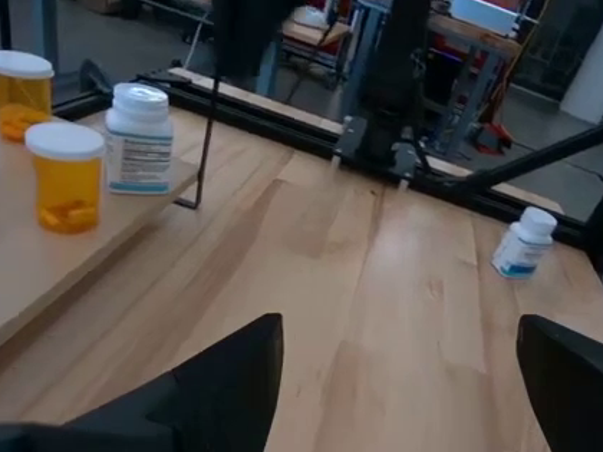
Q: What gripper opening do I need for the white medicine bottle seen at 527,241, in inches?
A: 2.0 in
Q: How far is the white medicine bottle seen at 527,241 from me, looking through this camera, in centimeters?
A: 55.1 cm
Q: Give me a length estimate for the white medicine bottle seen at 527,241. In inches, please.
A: 3.5 in
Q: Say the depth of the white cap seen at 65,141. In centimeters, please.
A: 30.4 cm
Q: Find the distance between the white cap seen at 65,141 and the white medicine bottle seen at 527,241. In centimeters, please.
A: 46.5 cm
